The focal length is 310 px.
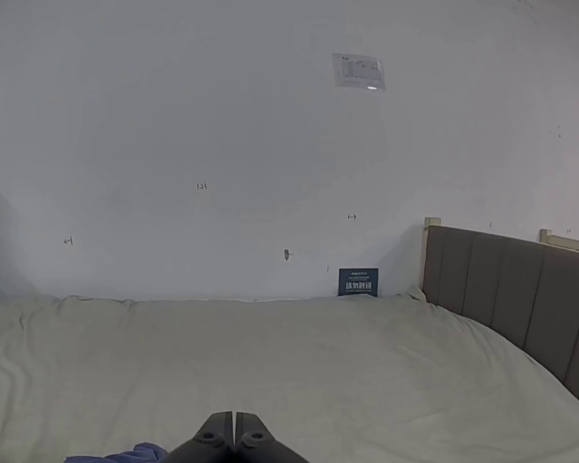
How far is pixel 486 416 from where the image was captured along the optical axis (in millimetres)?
433

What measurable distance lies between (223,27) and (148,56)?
13.54 inches

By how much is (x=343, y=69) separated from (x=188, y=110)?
26.36 inches

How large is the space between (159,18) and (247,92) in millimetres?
572

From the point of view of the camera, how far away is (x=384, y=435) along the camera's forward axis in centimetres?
42.1

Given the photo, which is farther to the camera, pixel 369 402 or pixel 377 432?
pixel 369 402

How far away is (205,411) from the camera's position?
1.552ft

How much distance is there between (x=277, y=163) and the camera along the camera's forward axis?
4.037ft

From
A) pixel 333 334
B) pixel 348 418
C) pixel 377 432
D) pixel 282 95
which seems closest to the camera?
pixel 377 432

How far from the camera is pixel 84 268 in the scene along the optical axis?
116.6 cm

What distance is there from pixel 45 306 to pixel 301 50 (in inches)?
58.82

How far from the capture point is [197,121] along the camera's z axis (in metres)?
1.187

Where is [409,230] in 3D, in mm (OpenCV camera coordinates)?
(520, -17, 1301)

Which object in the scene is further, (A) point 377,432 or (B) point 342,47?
(B) point 342,47

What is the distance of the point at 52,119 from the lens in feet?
3.639

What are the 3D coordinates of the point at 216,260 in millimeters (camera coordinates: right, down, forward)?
(-293, 115, 1227)

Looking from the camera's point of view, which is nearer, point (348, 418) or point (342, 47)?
point (348, 418)

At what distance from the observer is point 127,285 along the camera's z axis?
119.1cm

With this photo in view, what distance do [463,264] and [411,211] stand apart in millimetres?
408

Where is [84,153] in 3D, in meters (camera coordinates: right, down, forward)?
(-0.870, -0.378, 1.141)

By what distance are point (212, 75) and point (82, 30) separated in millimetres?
742

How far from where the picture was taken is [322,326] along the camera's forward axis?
35.59 inches

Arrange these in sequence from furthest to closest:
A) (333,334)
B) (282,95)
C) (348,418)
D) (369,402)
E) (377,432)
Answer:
(282,95) > (333,334) > (369,402) > (348,418) > (377,432)
